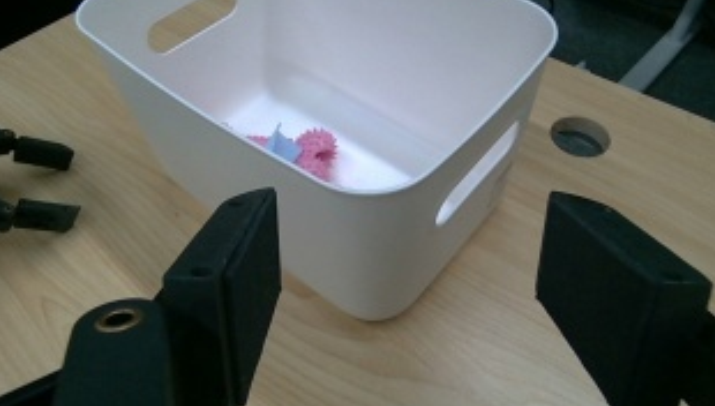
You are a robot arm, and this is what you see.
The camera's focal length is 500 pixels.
Pick the nearer of the pink toy located at 314,148 and the white bin located at 388,245. Answer in JSON.
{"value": "white bin"}
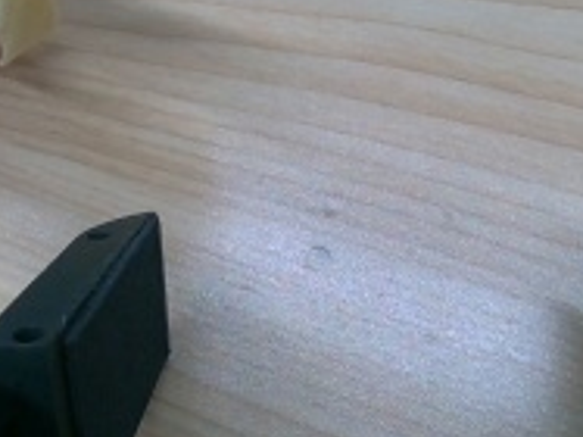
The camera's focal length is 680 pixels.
Pick the nearer of the spot at 7,26 and the spot at 456,39. Answer in JSON.
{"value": "spot at 7,26"}
